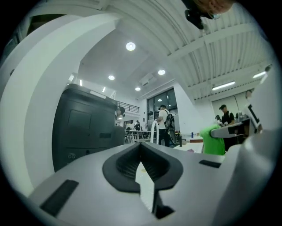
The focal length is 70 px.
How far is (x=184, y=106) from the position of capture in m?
4.043

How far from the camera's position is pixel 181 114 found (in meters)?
4.090

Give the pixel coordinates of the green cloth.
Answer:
(213, 141)

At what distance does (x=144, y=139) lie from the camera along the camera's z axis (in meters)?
2.388

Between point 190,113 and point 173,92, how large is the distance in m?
2.144

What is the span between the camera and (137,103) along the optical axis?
751.3cm

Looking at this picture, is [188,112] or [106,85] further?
[106,85]

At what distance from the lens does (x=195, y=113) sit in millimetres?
3459

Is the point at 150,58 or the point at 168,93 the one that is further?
the point at 168,93

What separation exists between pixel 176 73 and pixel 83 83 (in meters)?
6.309

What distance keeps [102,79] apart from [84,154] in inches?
234.96

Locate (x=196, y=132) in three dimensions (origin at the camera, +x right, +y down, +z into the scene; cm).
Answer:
(340.2, 131.1, 317.2)

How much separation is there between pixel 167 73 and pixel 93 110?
5388mm

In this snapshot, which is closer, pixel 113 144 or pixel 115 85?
pixel 113 144

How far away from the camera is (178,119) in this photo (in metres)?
4.355

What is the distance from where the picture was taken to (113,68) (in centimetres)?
416.7

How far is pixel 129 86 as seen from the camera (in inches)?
235.29

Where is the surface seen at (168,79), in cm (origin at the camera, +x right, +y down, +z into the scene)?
(235.5, -256.1, 488.9)
